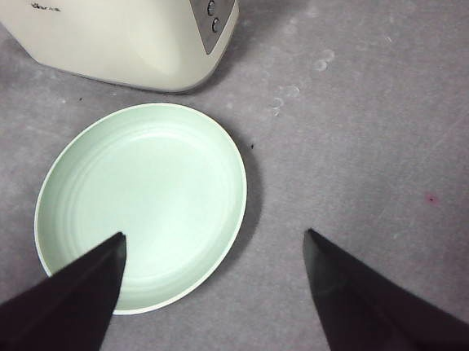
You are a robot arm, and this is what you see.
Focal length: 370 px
Under 45 cm from my fingertips to the toaster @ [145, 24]? Yes or no?
Answer: Yes
Does the plate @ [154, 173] appear on the left or right relative to the tool tip?
Answer: Easy: left.
Approach-axis distance from fingertips to the plate, please.
Answer: 23.1 cm ahead.
